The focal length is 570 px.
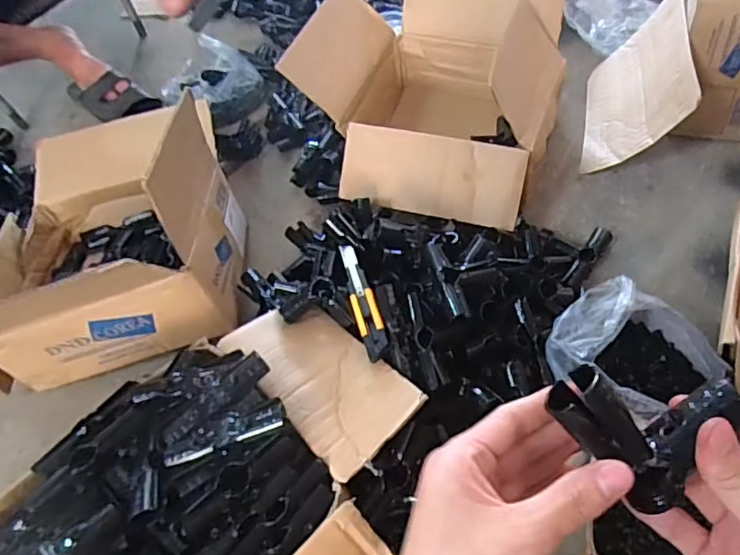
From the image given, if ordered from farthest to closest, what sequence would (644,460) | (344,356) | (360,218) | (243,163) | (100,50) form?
(100,50) > (243,163) > (360,218) > (344,356) > (644,460)

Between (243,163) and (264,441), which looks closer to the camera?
(264,441)

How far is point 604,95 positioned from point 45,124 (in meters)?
1.251

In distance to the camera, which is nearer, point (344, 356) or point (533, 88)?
point (344, 356)

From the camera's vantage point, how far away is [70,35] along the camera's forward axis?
4.427ft

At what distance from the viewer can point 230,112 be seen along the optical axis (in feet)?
4.141

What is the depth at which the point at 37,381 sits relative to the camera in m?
0.938

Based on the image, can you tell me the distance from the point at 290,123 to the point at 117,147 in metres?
0.325

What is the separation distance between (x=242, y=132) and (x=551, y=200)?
2.154 feet

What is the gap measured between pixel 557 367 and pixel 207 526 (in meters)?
0.433

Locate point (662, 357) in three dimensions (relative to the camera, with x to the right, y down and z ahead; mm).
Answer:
(408, 112, 735)

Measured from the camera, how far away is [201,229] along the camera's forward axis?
34.62 inches

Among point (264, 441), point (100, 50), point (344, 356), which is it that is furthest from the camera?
point (100, 50)

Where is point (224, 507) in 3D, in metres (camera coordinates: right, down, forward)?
(-0.145, 0.240, 0.637)

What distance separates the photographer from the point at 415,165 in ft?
3.060

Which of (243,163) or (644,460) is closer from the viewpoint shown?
(644,460)

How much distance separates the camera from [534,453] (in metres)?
0.306

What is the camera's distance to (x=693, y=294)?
2.710 feet

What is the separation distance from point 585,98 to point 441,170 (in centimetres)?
45.5

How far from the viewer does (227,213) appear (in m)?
0.990

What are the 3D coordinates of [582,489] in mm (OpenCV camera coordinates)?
(99, 99, 253)

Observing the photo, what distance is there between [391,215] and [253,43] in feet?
2.433

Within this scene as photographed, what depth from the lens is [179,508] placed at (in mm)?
652
